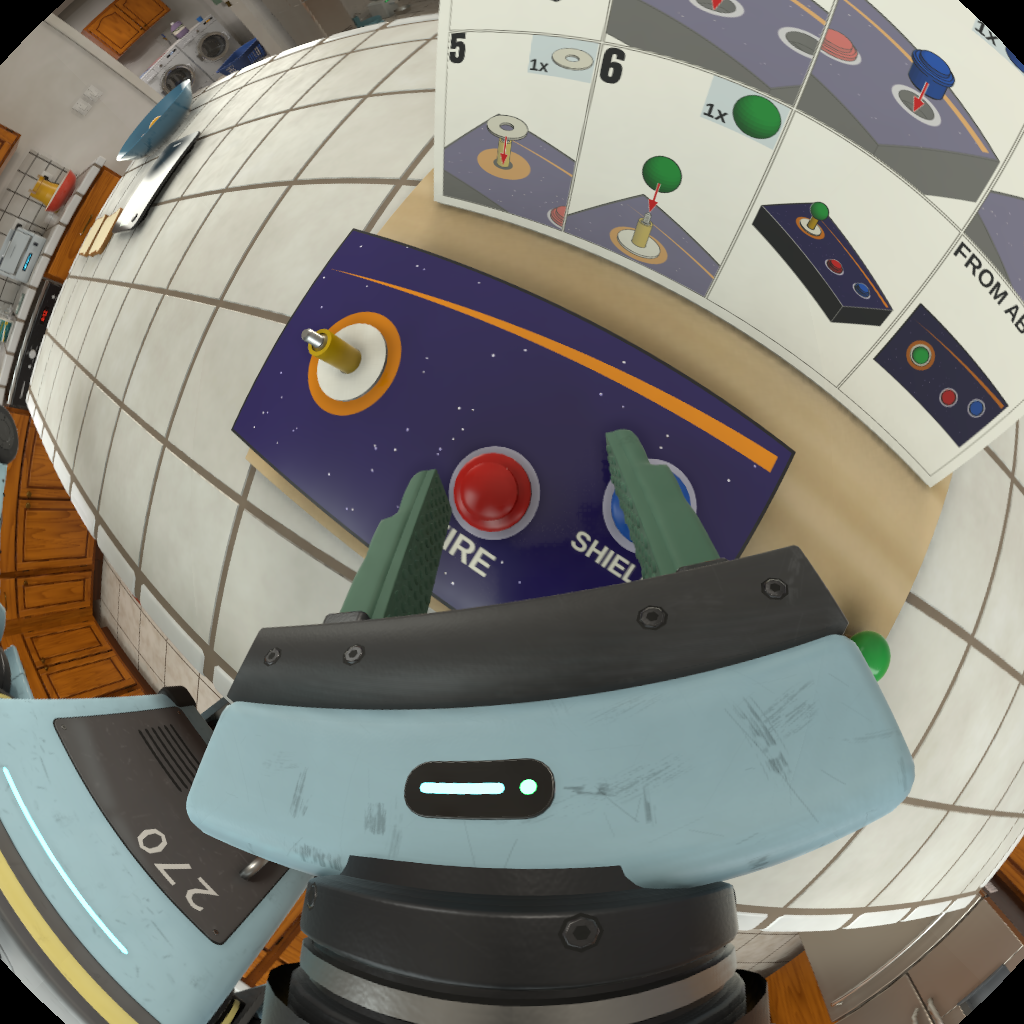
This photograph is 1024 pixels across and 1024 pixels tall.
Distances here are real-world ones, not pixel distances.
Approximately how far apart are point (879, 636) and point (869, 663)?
0.064ft

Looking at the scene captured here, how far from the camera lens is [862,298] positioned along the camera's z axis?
0.14 m

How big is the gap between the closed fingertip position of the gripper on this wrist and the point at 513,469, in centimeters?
2.5

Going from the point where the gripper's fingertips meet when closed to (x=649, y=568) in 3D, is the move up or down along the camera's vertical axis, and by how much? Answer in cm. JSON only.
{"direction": "down", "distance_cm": 2.8}

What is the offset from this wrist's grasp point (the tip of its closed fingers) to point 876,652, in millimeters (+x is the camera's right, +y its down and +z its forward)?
(203, 95, 6)

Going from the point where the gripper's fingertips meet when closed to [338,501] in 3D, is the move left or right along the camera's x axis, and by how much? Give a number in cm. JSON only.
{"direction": "left", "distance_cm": 9.4}

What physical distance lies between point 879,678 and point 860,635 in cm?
3.0

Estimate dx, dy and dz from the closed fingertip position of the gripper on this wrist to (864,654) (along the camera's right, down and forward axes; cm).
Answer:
(19.7, 9.6, 1.1)

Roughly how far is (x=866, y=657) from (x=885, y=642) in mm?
18

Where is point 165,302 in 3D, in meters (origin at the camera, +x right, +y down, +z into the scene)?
(-0.426, -0.258, 0.328)

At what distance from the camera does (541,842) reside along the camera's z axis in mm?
34

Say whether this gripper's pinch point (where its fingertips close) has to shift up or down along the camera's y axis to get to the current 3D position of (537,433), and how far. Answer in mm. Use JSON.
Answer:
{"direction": "up", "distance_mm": 20}

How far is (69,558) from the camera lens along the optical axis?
4.466 ft

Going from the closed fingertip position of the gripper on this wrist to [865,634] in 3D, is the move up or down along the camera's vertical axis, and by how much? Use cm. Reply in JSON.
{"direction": "down", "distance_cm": 8.7}

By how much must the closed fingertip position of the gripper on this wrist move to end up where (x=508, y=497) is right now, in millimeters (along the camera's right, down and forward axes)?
(-6, 9, 19)

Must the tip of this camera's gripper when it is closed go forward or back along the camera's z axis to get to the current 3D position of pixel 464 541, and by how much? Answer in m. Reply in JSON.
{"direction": "forward", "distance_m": 0.033}

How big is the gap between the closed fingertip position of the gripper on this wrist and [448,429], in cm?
5.5

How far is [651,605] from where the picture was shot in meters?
0.06

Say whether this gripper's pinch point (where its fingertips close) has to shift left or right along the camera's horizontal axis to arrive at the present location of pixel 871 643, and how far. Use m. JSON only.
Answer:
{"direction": "right", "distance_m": 0.203}

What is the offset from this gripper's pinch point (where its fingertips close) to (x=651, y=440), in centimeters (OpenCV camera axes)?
(5.6, -1.7, 1.8)
